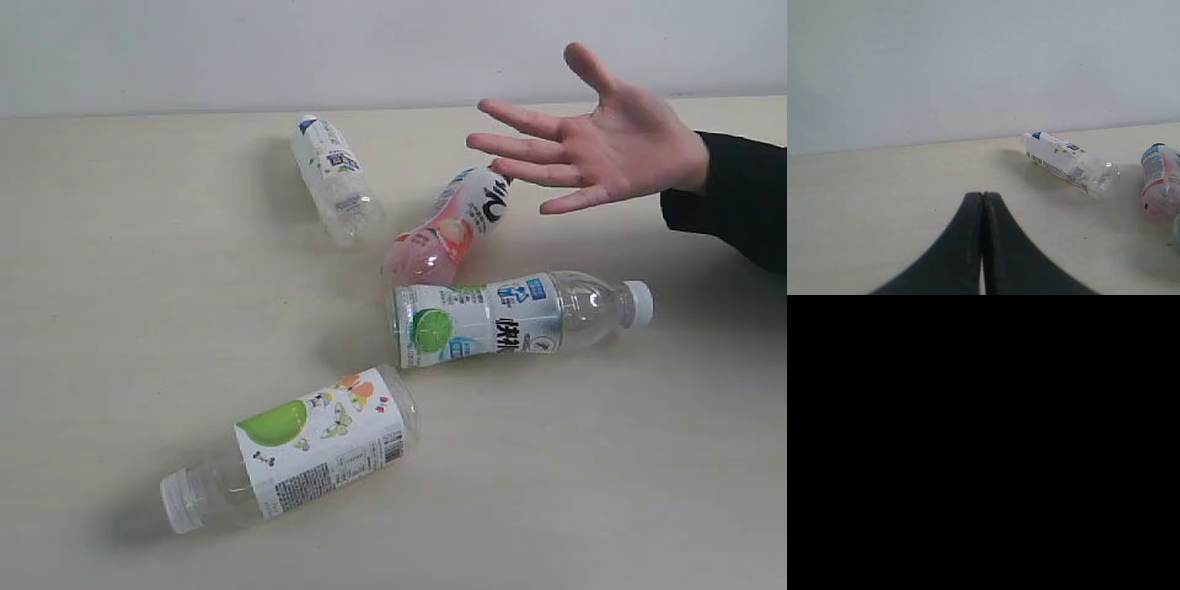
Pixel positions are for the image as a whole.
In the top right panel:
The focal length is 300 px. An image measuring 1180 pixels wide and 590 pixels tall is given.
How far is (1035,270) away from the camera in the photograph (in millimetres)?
68

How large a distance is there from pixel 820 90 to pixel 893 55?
0.530 ft

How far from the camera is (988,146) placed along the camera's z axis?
2.238ft

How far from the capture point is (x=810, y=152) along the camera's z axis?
0.661 meters

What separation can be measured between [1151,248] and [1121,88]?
44.4cm

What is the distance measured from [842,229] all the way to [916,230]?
110 mm

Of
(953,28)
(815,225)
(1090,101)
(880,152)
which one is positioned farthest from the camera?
(1090,101)

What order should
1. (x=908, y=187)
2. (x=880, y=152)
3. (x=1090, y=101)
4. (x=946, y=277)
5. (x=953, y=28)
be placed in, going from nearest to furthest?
(x=946, y=277) < (x=908, y=187) < (x=953, y=28) < (x=880, y=152) < (x=1090, y=101)

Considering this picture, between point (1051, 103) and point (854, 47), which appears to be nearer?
point (854, 47)

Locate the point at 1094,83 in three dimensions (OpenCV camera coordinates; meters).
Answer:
(0.267, -0.118, 0.719)

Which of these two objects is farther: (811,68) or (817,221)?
(811,68)

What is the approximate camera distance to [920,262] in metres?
0.070

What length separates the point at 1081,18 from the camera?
64.2 centimetres

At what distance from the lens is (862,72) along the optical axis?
1.991 ft

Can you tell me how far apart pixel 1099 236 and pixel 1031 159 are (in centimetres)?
22.7

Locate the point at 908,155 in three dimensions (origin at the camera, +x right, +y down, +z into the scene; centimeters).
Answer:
(-16.0, 4.6, 65.2)

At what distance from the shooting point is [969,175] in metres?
0.570

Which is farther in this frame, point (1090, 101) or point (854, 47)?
point (1090, 101)

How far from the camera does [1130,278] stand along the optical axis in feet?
1.166

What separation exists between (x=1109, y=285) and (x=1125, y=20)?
0.550 meters

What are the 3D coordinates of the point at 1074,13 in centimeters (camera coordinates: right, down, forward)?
(19.2, -25.0, 63.5)

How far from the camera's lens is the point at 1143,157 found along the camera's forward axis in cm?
52.0

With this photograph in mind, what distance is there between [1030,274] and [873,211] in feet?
1.511
